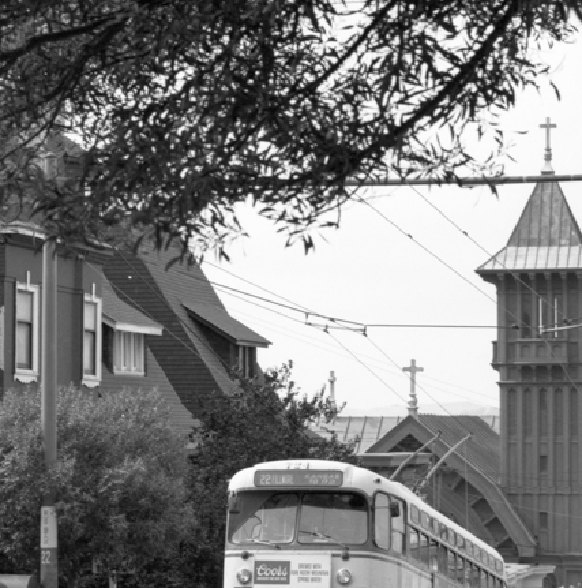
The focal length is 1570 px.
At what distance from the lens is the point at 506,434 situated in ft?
261

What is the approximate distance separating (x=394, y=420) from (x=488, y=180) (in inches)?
2503

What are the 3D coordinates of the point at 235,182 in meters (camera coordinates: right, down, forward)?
(-0.26, -0.52, 7.37)

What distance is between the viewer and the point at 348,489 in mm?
22284

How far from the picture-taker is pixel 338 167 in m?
7.59

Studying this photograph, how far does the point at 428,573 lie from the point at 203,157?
18.5m

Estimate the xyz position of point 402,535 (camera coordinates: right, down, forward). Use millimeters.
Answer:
(1659, 3582, 23246)

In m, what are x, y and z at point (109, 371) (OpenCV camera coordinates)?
(-4.73, 2.03, 41.05)

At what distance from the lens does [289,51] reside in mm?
7924

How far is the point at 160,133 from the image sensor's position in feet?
24.9

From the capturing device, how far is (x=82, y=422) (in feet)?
91.0

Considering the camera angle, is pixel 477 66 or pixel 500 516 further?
pixel 500 516

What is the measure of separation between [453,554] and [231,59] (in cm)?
2086

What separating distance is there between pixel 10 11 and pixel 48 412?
18.9 metres

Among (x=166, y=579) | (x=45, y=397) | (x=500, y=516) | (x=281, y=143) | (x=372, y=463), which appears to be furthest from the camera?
(x=500, y=516)

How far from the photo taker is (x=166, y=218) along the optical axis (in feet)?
24.1

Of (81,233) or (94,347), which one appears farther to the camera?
(94,347)

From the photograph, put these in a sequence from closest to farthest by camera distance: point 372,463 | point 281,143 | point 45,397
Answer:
point 281,143, point 45,397, point 372,463

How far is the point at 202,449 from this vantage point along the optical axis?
38.4 meters

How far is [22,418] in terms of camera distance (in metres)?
27.7

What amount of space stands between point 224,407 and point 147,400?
8384mm

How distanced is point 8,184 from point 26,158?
0.16 metres

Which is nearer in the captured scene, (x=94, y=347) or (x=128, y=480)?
(x=128, y=480)
